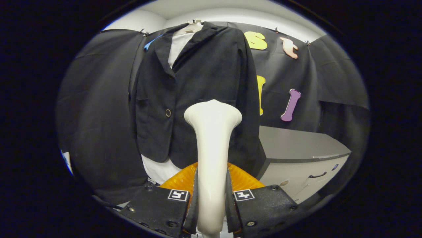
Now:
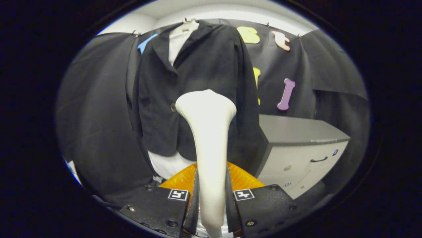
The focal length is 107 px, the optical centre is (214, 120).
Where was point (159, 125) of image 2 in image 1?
[153, 129]
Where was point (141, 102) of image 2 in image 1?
[138, 104]
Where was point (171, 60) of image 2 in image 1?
[171, 63]
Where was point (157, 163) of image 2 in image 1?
[149, 166]
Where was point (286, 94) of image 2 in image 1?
[291, 105]
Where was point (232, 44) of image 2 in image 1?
[236, 49]
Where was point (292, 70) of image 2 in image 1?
[298, 80]
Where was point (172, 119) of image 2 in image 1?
[166, 124]
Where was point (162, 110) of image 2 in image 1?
[157, 114]
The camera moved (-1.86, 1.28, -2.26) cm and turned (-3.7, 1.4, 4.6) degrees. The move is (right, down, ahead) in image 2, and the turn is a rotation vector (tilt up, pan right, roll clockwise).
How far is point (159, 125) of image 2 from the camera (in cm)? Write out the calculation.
Same point in image 1: (153, 129)
Lens distortion: too large to triangulate
Depth ≈ 32.0 cm
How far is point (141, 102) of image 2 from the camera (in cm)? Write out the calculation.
Same point in image 1: (138, 104)
Lens distortion: too large to triangulate
Depth ≈ 31.7 cm
